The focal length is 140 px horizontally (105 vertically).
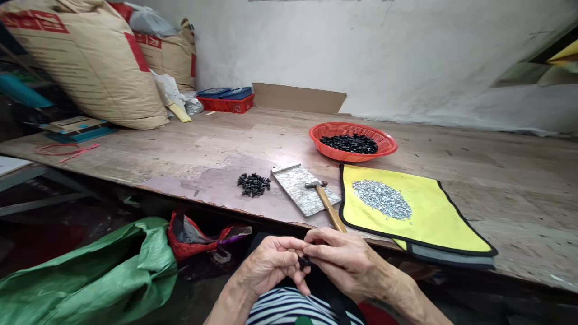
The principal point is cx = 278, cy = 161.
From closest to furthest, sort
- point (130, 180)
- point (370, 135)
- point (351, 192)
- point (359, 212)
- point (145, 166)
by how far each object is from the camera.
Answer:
point (359, 212)
point (351, 192)
point (130, 180)
point (145, 166)
point (370, 135)

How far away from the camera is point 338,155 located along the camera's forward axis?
1.566ft

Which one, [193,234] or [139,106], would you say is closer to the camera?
[193,234]

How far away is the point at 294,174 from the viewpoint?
456 millimetres

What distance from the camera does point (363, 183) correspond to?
0.43 metres

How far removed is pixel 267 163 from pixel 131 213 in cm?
128.8

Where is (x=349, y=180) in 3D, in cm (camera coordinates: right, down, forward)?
(22.0, 7.9, 44.2)

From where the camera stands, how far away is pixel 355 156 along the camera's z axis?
465 mm

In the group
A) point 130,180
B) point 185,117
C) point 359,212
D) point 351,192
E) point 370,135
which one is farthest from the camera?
point 185,117

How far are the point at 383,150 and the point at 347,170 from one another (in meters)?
0.18

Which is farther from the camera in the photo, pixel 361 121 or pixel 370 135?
pixel 361 121

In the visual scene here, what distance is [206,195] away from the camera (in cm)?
39.9

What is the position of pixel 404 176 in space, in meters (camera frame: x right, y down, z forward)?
(0.418, 0.063, 0.472)

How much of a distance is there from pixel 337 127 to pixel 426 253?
0.57 meters

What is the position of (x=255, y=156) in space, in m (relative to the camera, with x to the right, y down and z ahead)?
(-0.088, -0.025, 0.551)

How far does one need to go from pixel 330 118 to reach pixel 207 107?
0.83m

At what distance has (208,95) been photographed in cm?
87.8

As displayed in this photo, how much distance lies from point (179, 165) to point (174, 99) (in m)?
0.62

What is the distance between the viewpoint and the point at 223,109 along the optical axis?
3.109ft

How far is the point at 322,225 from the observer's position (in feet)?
1.09

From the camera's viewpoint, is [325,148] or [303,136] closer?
[325,148]

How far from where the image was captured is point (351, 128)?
2.083 feet

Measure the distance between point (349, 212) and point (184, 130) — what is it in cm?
85.1
